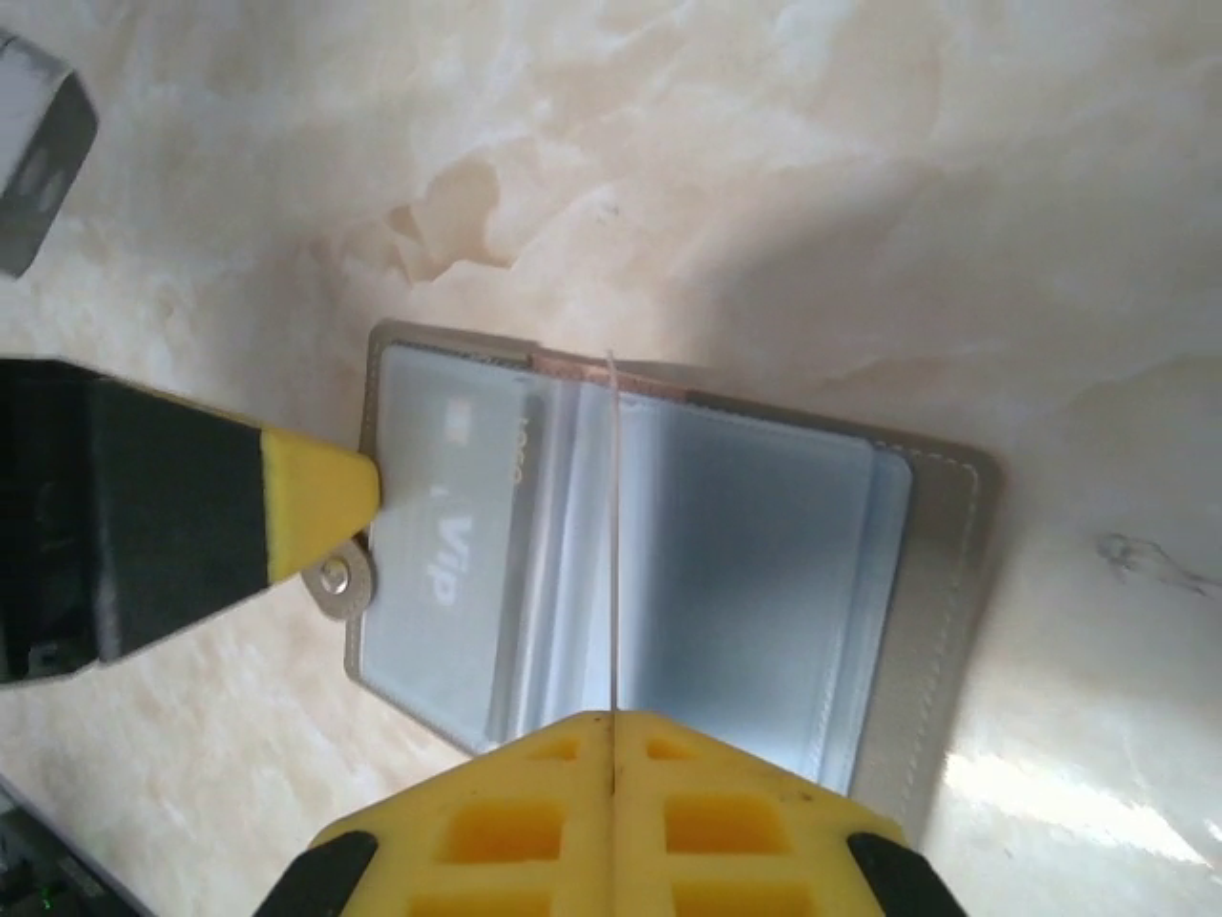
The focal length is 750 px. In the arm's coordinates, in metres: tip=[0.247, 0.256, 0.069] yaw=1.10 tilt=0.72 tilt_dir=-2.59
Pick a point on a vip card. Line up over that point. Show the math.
Vip card: at (449, 554)
Going straight down, the gripper lands at: (786, 640)
Error right in the picture ≈ -0.086 m
Error up in the picture ≈ 0.004 m
Picture right, in the arm's axes = (cos(yaw), sin(yaw)) = (cos(1.10), sin(1.10)) = (0.454, 0.891)
Picture up, in the arm's axes = (-sin(yaw), cos(yaw)) = (-0.891, 0.454)
Move = error right × picture right + error up × picture up = -0.086 × (0.454, 0.891) + 0.004 × (-0.891, 0.454) = (-0.043, -0.075) m
Target = tip + move = (0.247, 0.256) + (-0.043, -0.075) = (0.204, 0.181) m
Length of the move = √((-0.043)² + (-0.075)²) = 0.086 m
Lined up already (within 0.02 m)? 0.086 ≥ 0.02, so no
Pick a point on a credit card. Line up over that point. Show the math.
Credit card: at (611, 518)
Going straight down, the gripper lands at: (786, 640)
Error right in the picture ≈ -0.032 m
Error up in the picture ≈ 0.019 m
Picture right, in the arm's axes = (cos(yaw), sin(yaw)) = (cos(1.10), sin(1.10)) = (0.454, 0.891)
Picture up, in the arm's axes = (-sin(yaw), cos(yaw)) = (-0.891, 0.454)
Move = error right × picture right + error up × picture up = -0.032 × (0.454, 0.891) + 0.019 × (-0.891, 0.454) = (-0.031, -0.020) m
Target = tip + move = (0.247, 0.256) + (-0.031, -0.020) = (0.216, 0.236) m
Length of the move = √((-0.031)² + (-0.020)²) = 0.037 m
Lined up already (within 0.02 m)? 0.037 ≥ 0.02, so no
